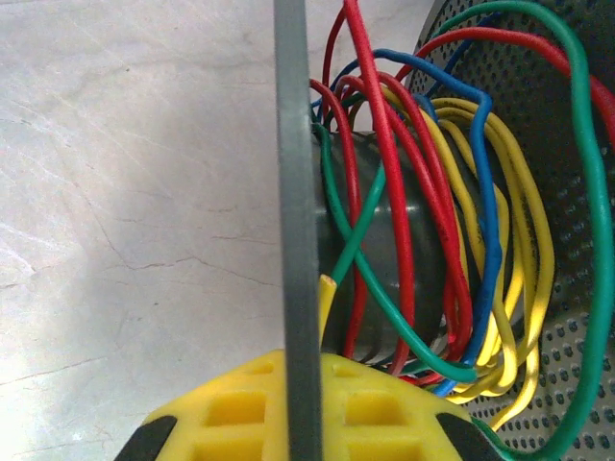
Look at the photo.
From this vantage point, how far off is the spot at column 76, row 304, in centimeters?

about 20.3 centimeters

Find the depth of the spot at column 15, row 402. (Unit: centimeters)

about 19.2 centimeters

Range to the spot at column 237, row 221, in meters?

about 0.228 meters

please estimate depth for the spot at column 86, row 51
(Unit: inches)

about 8.4 inches

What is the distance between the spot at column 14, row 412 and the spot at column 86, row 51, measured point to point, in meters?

about 0.198 meters

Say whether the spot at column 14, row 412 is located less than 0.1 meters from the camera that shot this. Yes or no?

no

